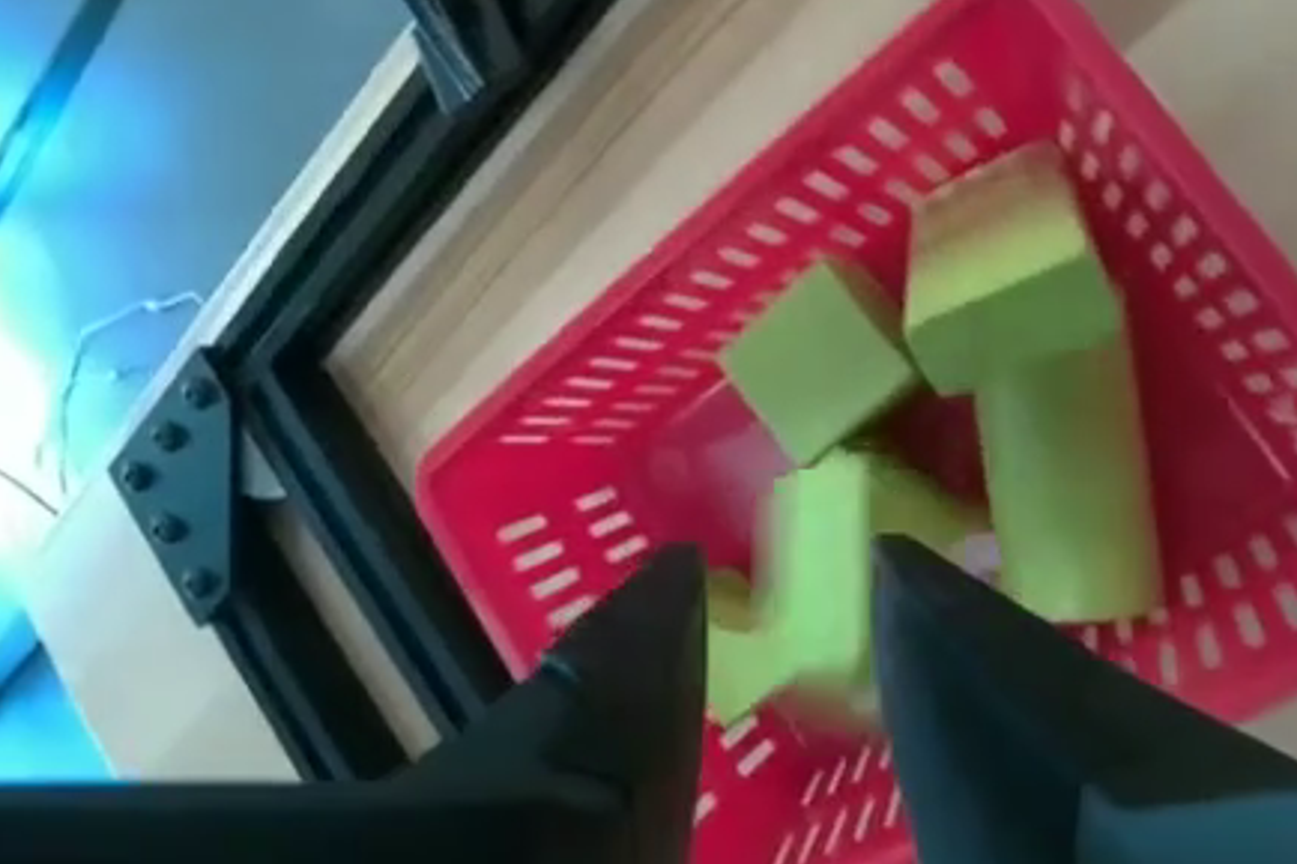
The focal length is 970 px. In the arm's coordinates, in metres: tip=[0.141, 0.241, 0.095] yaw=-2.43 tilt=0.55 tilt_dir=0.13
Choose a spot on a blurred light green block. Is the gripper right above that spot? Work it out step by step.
Blurred light green block: pixel (814, 575)
Going straight down, the gripper lands at: (983, 484)
Gap right in the picture: about -0.024 m
Gap up in the picture: about -0.015 m
Picture right, in the arm's axes = (cos(yaw), sin(yaw)) = (cos(-2.43), sin(-2.43)) = (-0.757, -0.653)
Picture up, in the arm's axes = (-sin(yaw), cos(yaw)) = (0.653, -0.757)
Move = gap right * picture right + gap up * picture up = -0.024 * (-0.757, -0.653) + (-0.015) * (0.653, -0.757) = (0.008, 0.027) m
Goal = tip + move = (0.141, 0.241) + (0.008, 0.027) = (0.149, 0.268) m
Length of the move = sqrt(0.008^2 + 0.027^2) = 0.028 m
Lined up (within 0.02 m)? 0.028 >= 0.02, so no
